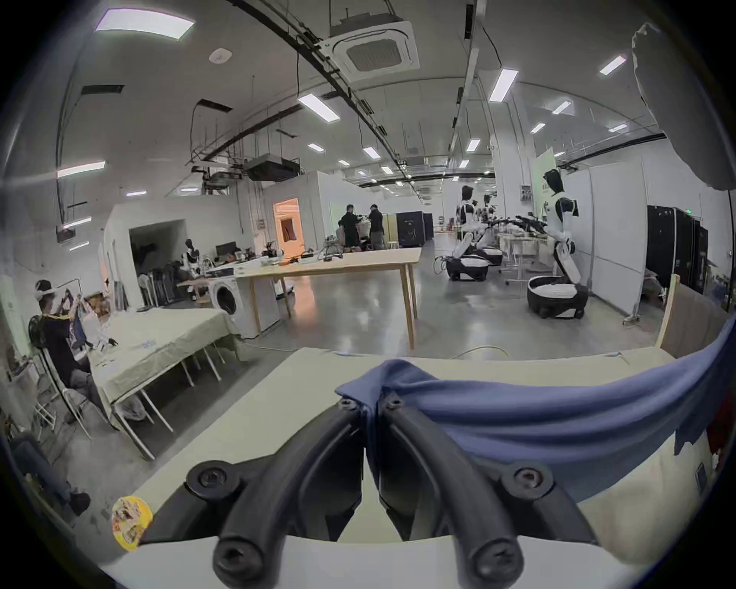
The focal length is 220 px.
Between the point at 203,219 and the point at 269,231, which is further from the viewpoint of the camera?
the point at 269,231

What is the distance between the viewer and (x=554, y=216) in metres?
1.58

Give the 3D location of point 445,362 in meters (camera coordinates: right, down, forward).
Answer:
(0.309, 0.272, 0.812)

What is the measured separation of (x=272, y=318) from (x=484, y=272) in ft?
10.45

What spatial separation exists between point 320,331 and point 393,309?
0.94 m

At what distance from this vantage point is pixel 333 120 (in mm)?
3498

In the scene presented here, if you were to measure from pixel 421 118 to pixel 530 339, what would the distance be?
738.7 centimetres

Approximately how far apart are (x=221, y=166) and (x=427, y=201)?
21.592ft

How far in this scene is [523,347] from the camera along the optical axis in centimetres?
146.2

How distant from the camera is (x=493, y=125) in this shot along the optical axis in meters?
3.72

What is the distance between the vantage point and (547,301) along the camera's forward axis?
170.7cm

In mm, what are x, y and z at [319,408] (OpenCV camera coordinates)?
(-163, 378, 650)

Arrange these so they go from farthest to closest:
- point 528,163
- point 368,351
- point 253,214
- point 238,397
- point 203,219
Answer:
point 253,214 > point 203,219 > point 528,163 > point 368,351 > point 238,397

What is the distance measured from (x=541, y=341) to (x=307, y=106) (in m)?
4.71

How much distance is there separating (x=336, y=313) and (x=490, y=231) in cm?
354.1

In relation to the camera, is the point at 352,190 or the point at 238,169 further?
the point at 352,190

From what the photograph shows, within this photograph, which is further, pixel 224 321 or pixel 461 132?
pixel 461 132

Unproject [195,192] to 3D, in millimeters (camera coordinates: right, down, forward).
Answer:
(-5355, -3184, 4865)

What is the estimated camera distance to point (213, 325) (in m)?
1.34

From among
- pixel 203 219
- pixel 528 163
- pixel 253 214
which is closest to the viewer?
pixel 528 163

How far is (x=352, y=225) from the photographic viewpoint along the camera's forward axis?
5.58 metres

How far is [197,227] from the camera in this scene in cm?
504.2

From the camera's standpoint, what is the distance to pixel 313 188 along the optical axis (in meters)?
6.16
